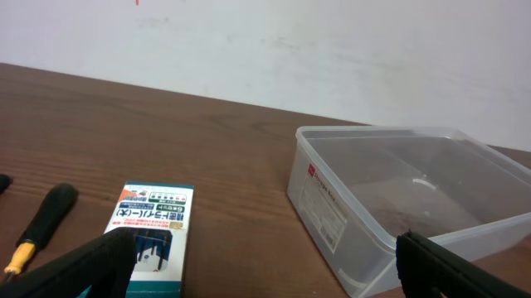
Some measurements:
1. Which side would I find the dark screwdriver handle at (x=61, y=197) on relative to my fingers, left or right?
Hmm, left.
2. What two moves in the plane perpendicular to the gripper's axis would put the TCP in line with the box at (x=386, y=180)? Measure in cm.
Go 19.5 cm right and 16.9 cm down.
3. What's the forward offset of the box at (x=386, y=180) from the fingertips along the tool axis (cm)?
Estimated 30.4 cm.
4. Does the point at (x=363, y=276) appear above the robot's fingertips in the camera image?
No.
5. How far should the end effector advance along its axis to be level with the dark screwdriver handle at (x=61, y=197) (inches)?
6.2 in from the fingertips.
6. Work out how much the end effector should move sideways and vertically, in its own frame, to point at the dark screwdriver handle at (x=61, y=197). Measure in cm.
Go 21.6 cm left and 9.7 cm down.
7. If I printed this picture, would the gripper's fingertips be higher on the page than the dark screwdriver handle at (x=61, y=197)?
No.
